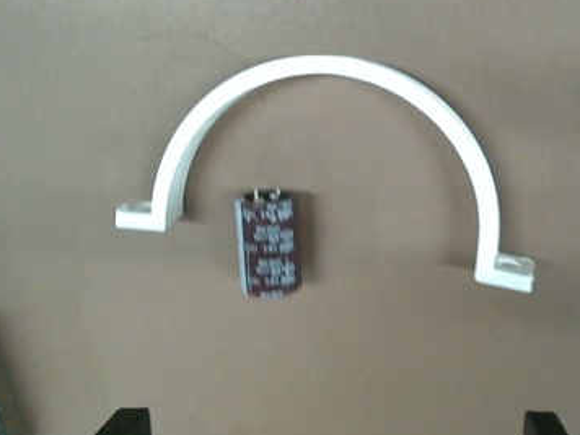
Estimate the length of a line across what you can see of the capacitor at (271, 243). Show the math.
Physical size ≈ 2.9 cm
Edges: (239, 246), (300, 242)
Apparent size = √((300 - 239)² + (246 - 242)²) = 61 px
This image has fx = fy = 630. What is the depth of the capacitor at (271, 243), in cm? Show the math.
Distance from the camera = focal length × physical size / apparent size = 630 × 2.9 / 61 = 30.0 cm
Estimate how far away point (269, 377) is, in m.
0.341
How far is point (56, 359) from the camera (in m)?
0.352
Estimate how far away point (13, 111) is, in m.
0.315
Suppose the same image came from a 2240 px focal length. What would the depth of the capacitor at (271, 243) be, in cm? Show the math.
Distance from the camera = focal length × physical size / apparent size = 2240 × 2.9 / 61 = 106.5 cm
